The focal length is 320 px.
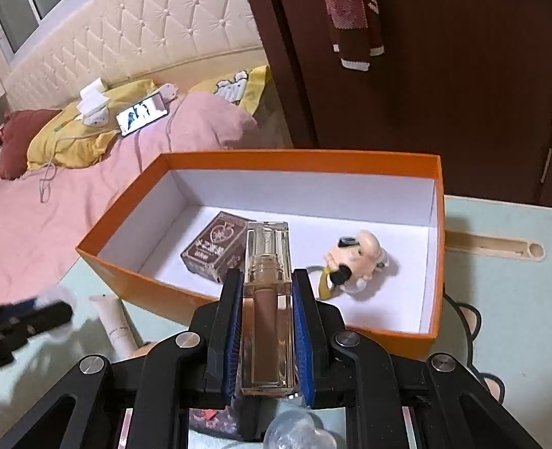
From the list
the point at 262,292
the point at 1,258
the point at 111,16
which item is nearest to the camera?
the point at 262,292

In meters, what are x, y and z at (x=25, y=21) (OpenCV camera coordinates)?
(-1.194, -0.938, 0.889)

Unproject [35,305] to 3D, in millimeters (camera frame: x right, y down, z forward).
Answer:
(-158, 58, 158)

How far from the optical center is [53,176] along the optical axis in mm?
806

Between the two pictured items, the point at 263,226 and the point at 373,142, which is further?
the point at 373,142

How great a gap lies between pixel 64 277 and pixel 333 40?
2.123ft

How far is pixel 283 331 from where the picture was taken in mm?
104

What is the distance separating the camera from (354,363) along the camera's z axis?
72 millimetres

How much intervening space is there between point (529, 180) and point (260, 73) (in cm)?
77.6

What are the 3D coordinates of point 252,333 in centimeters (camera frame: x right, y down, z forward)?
(-0.8, 3.8, 10.4)

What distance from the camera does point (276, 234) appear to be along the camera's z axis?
131 millimetres

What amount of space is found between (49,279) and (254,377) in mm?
517

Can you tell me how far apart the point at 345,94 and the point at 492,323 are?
670 mm

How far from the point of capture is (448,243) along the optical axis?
213mm

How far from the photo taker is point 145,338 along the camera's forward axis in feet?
0.72

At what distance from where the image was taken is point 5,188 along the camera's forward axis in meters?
0.97

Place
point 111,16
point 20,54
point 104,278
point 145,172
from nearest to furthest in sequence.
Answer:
point 104,278, point 145,172, point 111,16, point 20,54

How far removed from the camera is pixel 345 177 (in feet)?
0.72

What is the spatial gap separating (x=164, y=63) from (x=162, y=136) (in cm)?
34.1

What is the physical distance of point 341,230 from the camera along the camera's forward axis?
0.24 m

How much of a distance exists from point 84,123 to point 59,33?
0.58 m

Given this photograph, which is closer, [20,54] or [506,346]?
[506,346]

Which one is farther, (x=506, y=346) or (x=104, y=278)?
(x=104, y=278)
